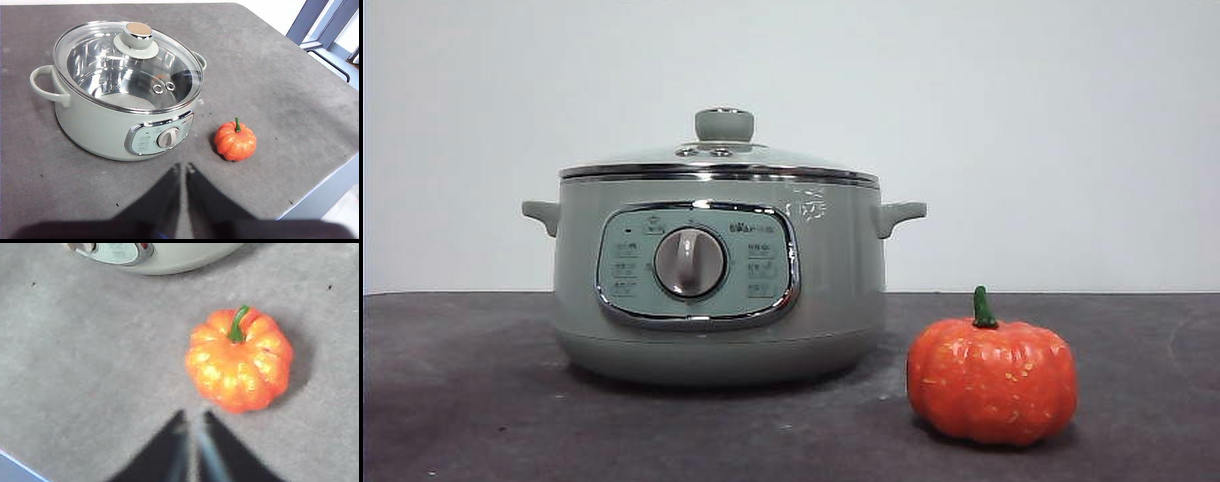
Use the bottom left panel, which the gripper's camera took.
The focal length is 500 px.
how far is the pumpkin located at [238, 360] in front of gripper along the direction its pointing
In cm, please. Roughly is fine. Use a full sentence. -> The forward offset of the pumpkin located at [238, 360] from the gripper's fingertips along the approach axis is 22 cm.
